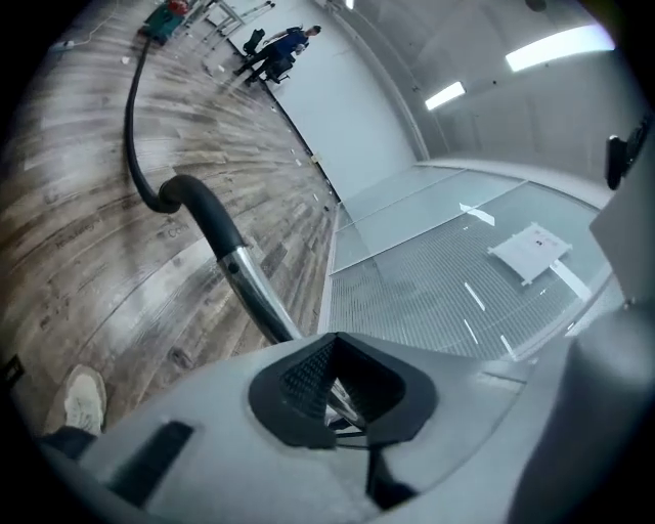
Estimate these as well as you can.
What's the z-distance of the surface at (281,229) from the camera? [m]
Roughly 1.19 m.
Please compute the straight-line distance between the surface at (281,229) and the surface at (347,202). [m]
Around 3.24 m.
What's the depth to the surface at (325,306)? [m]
Looks like 1.24 m.
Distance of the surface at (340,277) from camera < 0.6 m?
no
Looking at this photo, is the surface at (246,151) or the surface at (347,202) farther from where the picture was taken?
I'd go with the surface at (347,202).
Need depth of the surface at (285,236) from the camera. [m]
The camera is 1.19 m from the surface at (285,236).
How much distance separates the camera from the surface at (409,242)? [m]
I'd estimate 1.29 m.
